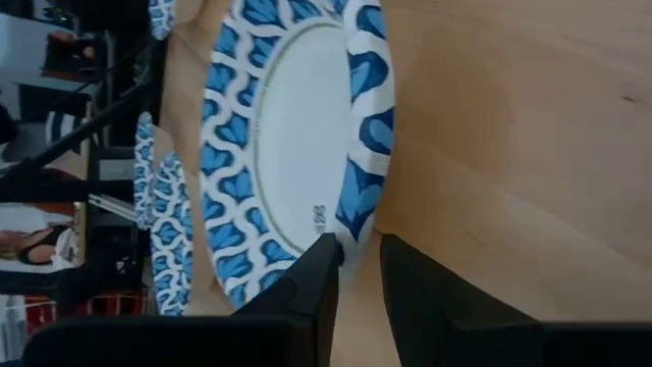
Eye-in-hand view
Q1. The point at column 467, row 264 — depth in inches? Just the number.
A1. 4.7

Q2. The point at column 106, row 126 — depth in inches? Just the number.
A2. 23.2

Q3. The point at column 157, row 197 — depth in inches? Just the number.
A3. 15.9

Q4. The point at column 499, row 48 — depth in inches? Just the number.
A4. 4.4

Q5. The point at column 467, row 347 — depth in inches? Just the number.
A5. 1.9

